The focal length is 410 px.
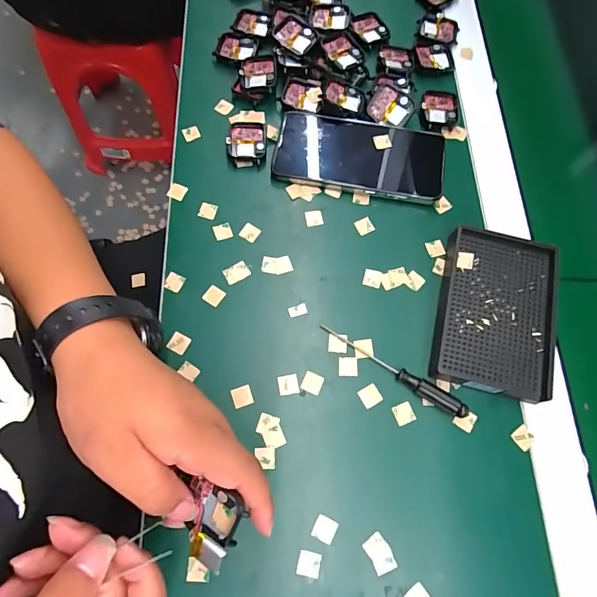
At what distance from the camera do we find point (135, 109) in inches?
50.57

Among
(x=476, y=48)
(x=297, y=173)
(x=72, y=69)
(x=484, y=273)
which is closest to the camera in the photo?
(x=484, y=273)

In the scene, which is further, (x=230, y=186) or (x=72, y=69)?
(x=72, y=69)

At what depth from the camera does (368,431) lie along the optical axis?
12.95 inches

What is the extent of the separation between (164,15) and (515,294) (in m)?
0.856

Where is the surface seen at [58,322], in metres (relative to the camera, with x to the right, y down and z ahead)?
(-0.144, 0.015, 0.249)

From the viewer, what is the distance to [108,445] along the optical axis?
21.9 cm

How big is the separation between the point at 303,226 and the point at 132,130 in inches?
44.09

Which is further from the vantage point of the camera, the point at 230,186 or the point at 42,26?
the point at 42,26

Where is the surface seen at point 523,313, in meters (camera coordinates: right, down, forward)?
(0.191, 0.013, 0.350)

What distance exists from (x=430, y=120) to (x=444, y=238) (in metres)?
0.132

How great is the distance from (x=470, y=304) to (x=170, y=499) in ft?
0.892

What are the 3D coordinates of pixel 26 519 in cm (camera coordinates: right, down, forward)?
(-15.4, 12.5, 23.4)

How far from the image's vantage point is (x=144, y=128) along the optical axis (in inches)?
50.26

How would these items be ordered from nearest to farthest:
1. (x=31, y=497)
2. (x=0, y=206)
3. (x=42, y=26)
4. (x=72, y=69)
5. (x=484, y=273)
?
(x=31, y=497) → (x=0, y=206) → (x=484, y=273) → (x=42, y=26) → (x=72, y=69)

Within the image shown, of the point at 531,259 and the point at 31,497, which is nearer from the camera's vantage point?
the point at 31,497

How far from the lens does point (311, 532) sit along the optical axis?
0.301 m

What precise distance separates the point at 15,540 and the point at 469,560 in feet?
0.968

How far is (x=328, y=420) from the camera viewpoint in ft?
1.083

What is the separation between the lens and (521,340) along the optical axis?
0.343m

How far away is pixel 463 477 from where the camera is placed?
319mm

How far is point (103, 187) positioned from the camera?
1.217m

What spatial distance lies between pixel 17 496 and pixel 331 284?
0.860ft
